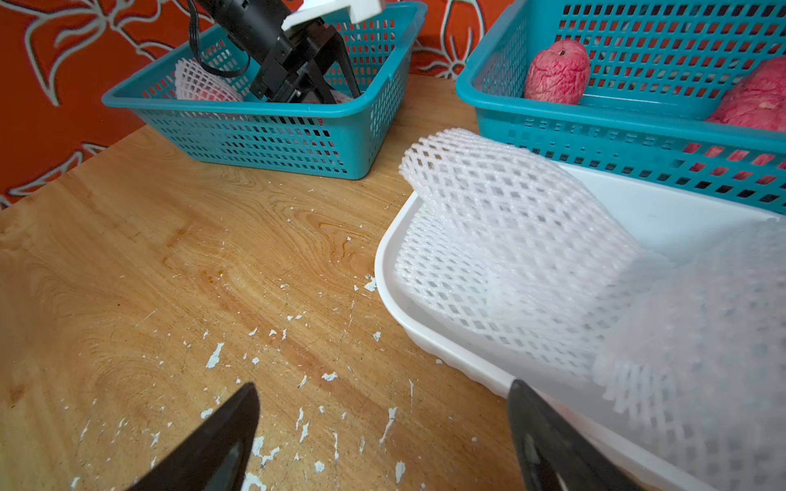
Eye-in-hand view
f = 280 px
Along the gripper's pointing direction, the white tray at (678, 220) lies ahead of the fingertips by 11.1 cm.
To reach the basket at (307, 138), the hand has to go left.
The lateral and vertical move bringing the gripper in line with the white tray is 19.8 cm right and 1.5 cm up.
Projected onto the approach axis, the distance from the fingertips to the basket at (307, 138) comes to 23.9 cm.
